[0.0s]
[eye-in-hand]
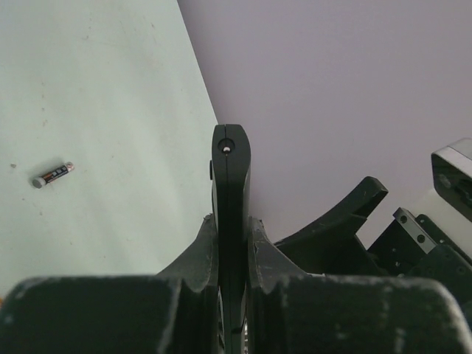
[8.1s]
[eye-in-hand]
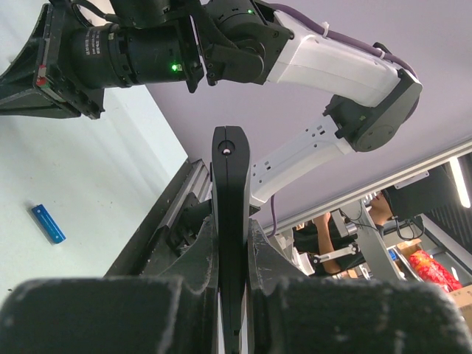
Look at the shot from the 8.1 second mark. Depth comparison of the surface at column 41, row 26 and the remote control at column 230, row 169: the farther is the surface at column 41, row 26.
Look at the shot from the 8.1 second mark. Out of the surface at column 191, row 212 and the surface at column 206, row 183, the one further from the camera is the surface at column 206, row 183.
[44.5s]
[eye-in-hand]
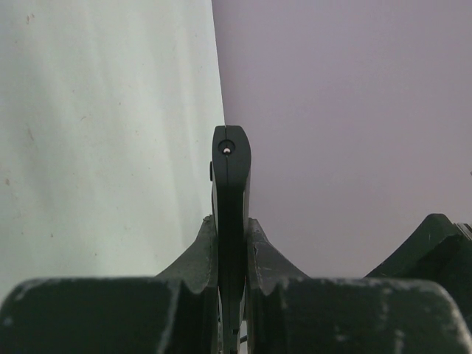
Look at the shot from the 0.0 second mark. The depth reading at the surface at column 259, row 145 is 783 millimeters.
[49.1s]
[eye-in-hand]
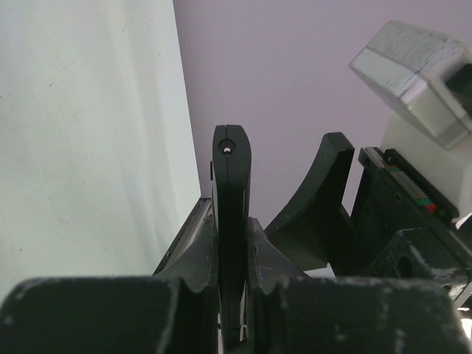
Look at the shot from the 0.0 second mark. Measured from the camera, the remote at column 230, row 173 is 89 millimeters away.
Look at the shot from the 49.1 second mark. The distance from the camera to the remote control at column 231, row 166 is 91 millimeters.
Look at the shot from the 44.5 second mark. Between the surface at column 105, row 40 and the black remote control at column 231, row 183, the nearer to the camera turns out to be the black remote control at column 231, row 183.
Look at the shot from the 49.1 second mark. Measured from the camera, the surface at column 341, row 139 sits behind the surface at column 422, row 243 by 62 millimeters.
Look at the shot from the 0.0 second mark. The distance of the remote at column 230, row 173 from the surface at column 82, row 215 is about 266 millimeters.
